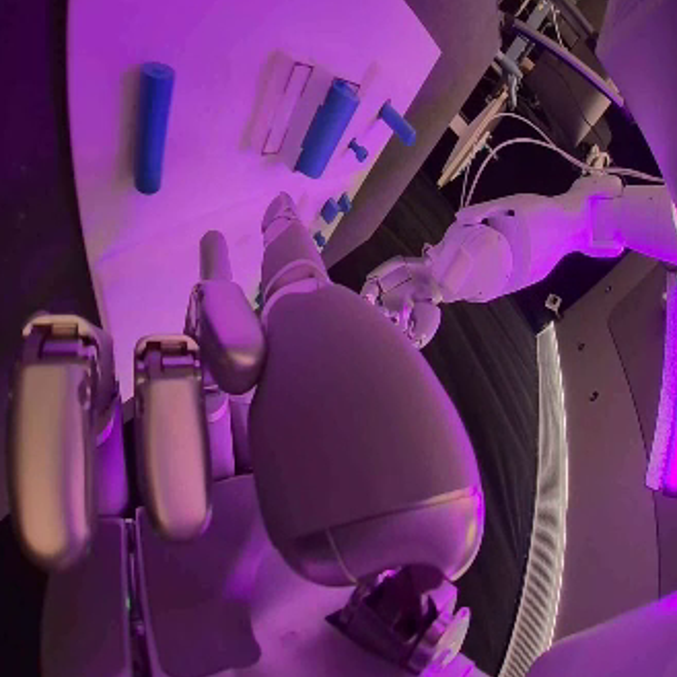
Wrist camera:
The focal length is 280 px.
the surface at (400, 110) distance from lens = 11.9 in.
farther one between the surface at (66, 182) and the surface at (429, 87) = The surface at (429, 87).
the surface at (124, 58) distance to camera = 2.4 in.
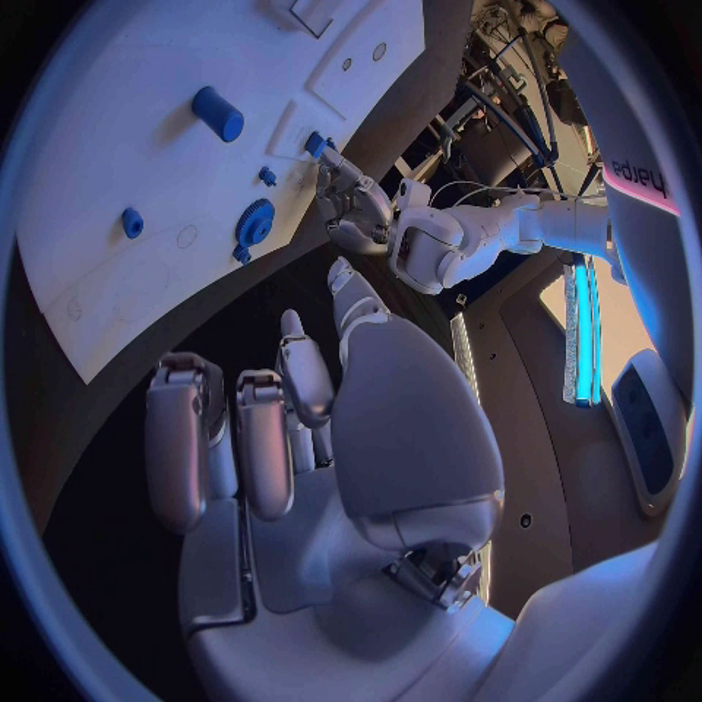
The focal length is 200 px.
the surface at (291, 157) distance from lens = 7.4 in.
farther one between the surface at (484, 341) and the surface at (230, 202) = The surface at (484, 341).
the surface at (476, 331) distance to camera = 90.3 in.
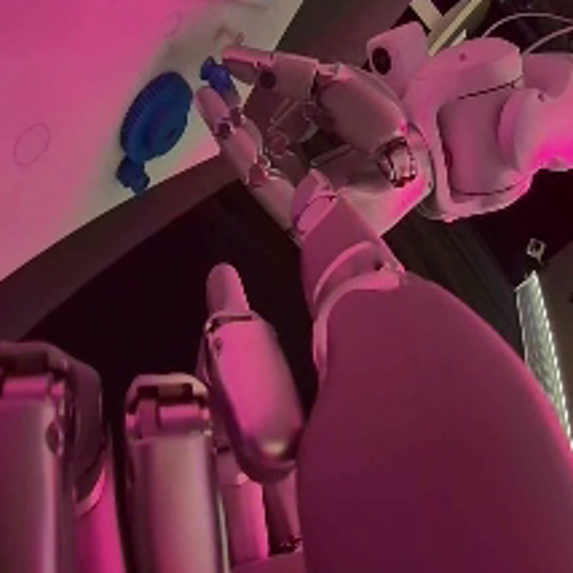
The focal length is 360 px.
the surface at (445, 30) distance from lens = 52.8 in.
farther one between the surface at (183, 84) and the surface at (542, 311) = The surface at (542, 311).
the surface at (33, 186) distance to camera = 7.7 in.
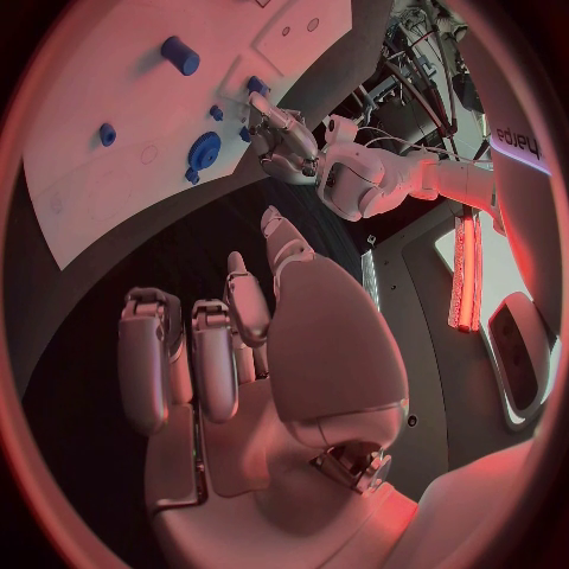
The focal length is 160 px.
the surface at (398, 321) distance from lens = 61.7 in.
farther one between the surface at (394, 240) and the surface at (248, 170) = The surface at (394, 240).
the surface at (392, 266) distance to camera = 83.9 in.
